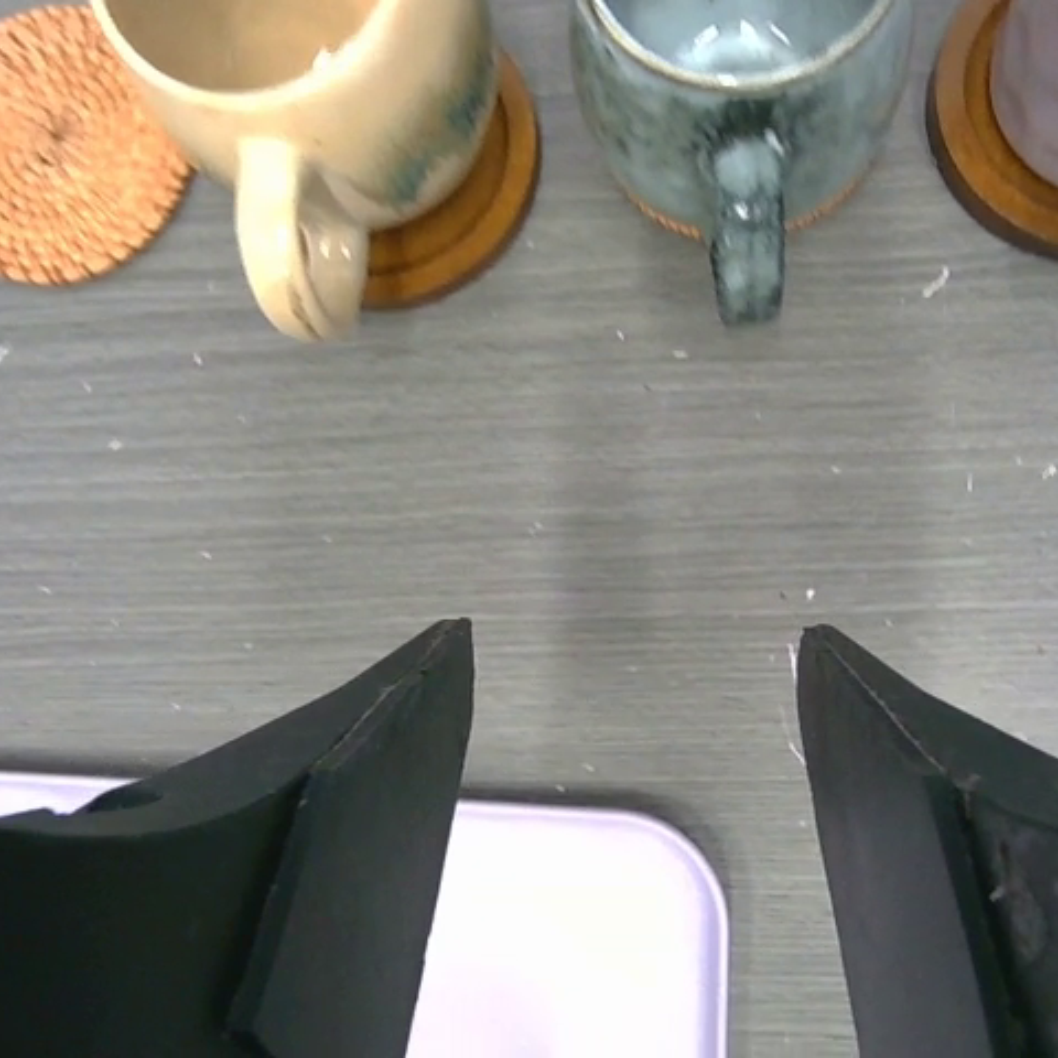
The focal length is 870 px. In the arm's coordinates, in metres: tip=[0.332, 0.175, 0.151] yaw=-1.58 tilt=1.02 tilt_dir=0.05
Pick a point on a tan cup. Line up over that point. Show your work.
Tan cup: pixel (305, 89)
Spot straight below the gripper: (681, 651)
Offset right in the image ≈ -0.084 m
Offset up in the image ≈ 0.135 m
Image right, in the arm's axes = (cos(yaw), sin(yaw)) = (cos(-1.58), sin(-1.58)) = (-0.009, -1.000)
Image up, in the arm's axes = (-sin(yaw), cos(yaw)) = (1.000, -0.009)
Move = offset right × image right + offset up × image up = -0.084 × (-0.009, -1.000) + 0.135 × (1.000, -0.009) = (0.136, 0.083) m
New position = tip + move = (0.332, 0.175) + (0.136, 0.083) = (0.468, 0.258) m
Distance to move = √(0.136² + 0.083²) = 0.159 m
Lined up to begin with (within 0.02 m)? 0.159 ≥ 0.02, so no
